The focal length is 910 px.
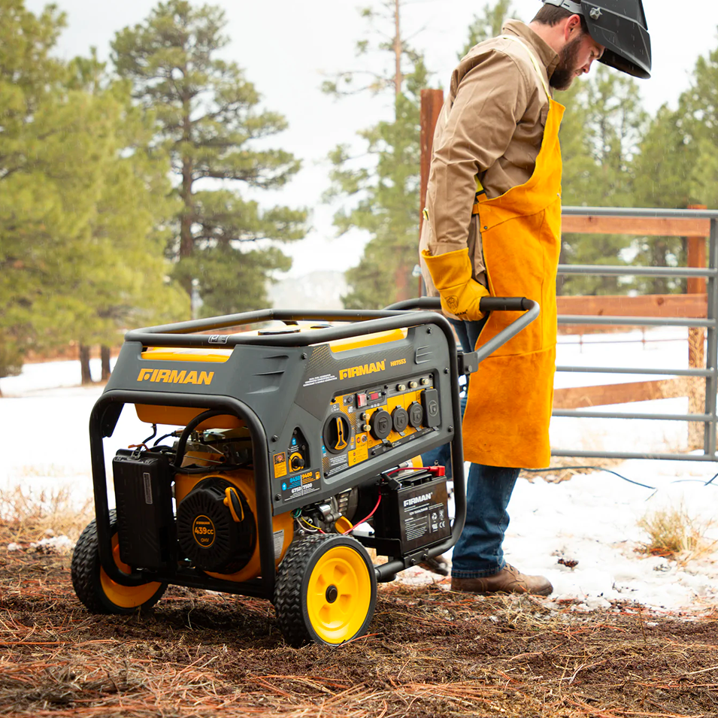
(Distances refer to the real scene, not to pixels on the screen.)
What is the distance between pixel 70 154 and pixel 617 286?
46.4ft

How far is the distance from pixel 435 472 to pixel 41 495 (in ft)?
7.23

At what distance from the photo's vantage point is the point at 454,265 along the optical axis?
280 cm

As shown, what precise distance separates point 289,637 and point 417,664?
0.33 meters

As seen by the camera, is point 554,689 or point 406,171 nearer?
point 554,689

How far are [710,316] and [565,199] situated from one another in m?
16.3

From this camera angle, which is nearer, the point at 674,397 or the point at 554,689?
the point at 554,689

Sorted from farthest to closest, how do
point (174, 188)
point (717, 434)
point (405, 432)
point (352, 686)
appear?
point (174, 188) → point (717, 434) → point (405, 432) → point (352, 686)

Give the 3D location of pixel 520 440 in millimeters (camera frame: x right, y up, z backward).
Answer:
(535, -271, -2998)

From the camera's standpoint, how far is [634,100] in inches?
898

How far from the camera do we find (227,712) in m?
1.77

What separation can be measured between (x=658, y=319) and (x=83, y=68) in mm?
15547

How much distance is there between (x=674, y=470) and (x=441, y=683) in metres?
3.30

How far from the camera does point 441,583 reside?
3350 millimetres

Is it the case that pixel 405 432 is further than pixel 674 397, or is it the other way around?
pixel 674 397

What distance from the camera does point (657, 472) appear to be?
4.98 meters

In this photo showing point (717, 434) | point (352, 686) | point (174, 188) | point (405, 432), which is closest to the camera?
point (352, 686)

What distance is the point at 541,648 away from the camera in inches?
97.8

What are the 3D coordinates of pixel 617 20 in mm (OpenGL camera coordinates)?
(833, 1089, -2908)

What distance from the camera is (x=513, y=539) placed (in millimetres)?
3864

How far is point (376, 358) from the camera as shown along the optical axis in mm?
2514

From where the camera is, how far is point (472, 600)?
3.03 meters

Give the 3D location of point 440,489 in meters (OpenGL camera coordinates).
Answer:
(0.25, -0.40, -2.75)
